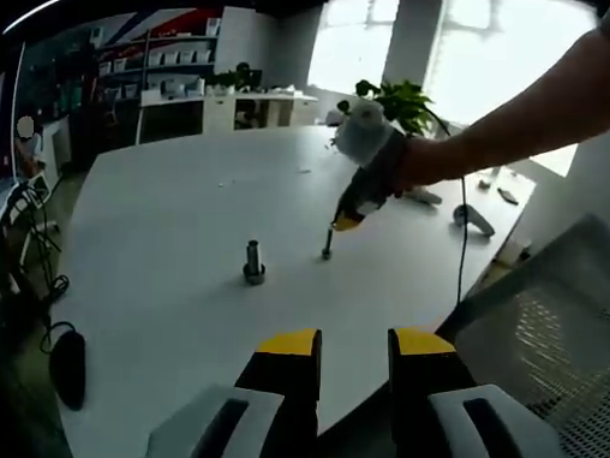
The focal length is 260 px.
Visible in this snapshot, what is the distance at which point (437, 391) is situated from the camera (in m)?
0.060

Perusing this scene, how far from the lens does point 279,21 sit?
14.871 feet

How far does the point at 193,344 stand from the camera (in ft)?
0.912

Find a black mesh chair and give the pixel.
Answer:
(597, 333)

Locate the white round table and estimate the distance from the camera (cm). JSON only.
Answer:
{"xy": [177, 213], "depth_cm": 51.6}

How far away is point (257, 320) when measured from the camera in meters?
0.324

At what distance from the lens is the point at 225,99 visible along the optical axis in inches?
106.63

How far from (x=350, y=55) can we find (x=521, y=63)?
2610 millimetres

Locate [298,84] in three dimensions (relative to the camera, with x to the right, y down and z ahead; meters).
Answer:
(-0.232, -2.827, 4.480)

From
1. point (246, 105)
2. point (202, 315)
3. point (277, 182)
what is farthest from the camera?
point (246, 105)

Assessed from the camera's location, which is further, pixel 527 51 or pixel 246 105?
pixel 246 105

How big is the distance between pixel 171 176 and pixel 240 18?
5.779 metres

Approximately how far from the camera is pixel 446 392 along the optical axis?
0.057m

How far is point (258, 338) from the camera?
30.0 cm

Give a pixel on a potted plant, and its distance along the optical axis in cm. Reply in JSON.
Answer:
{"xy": [399, 105], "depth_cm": 90.8}

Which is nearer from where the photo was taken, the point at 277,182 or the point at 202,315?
the point at 202,315

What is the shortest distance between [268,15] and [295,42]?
131.0 centimetres

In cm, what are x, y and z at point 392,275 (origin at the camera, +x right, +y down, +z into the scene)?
(14.9, 8.3, 41.8)

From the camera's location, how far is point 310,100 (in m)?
3.190

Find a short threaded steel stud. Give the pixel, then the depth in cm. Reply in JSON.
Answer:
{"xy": [253, 261], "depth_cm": 36.1}

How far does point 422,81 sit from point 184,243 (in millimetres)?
2906
